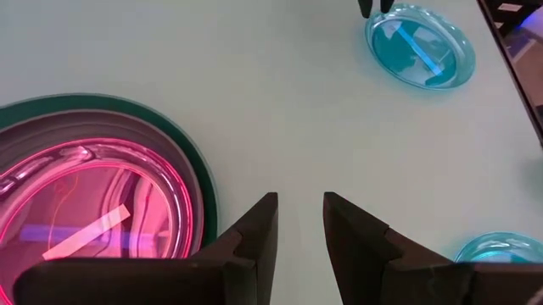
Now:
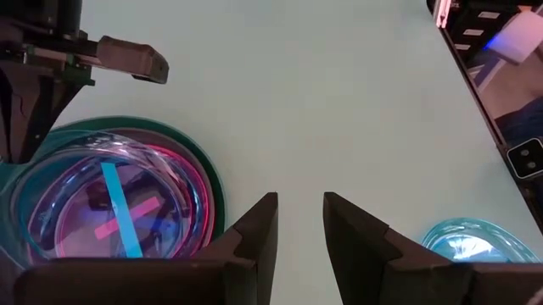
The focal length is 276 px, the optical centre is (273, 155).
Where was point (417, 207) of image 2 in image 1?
[449, 216]
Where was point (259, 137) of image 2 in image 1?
[262, 125]
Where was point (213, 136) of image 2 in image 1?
[206, 123]
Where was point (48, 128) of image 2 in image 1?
moved
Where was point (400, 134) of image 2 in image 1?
[430, 126]
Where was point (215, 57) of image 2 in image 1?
[211, 25]
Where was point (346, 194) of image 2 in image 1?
[365, 198]
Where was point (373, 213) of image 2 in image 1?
[397, 223]
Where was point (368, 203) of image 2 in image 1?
[392, 210]
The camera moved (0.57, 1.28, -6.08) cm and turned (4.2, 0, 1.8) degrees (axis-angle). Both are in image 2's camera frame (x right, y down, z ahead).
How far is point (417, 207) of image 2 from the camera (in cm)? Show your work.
Same point in image 1: (449, 216)
Lens distortion: small
Without the rotation = (449, 216) rotated by (-4.2, 0, -1.8) degrees = (454, 232)
Parallax in x = 454 - 417 = 37 px
Pixels from centre = 454 - 273 = 181 px
Depth = (focal length * move right - pixels from centre * move ahead) / parallax = (276 * 0.57 - 181 * (-6.08)) / 37 = (157.32 - (-1100.48)) / 37 = 1257.8 / 37 = 34.0 cm
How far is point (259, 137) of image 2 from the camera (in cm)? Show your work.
Same point in image 1: (262, 125)
Lens distortion: small
Without the rotation = (262, 125) rotated by (-4.2, 0, -1.8) degrees = (261, 146)
Parallax in y = 146 - 137 = 9 px, too small to triangulate
Depth by eye: about 35.8 cm
